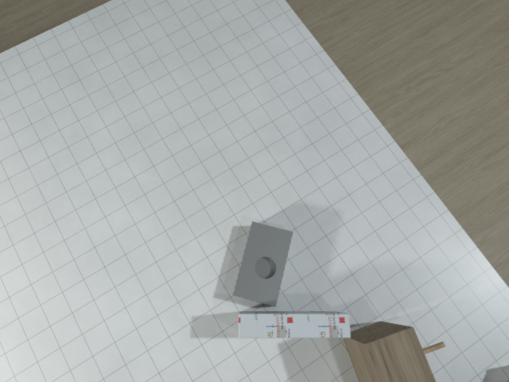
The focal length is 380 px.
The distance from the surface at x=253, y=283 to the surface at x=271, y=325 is 57 millimeters.
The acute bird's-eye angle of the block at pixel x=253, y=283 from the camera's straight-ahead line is 12 deg.
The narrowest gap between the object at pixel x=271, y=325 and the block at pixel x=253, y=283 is 5 millimeters.
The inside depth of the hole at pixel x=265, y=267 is 8 millimeters.
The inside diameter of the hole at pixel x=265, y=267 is 24 millimeters.
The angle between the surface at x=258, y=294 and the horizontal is 0 deg.
